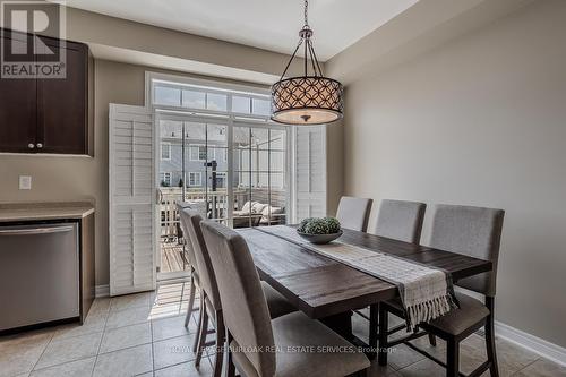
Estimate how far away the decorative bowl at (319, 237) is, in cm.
206.4
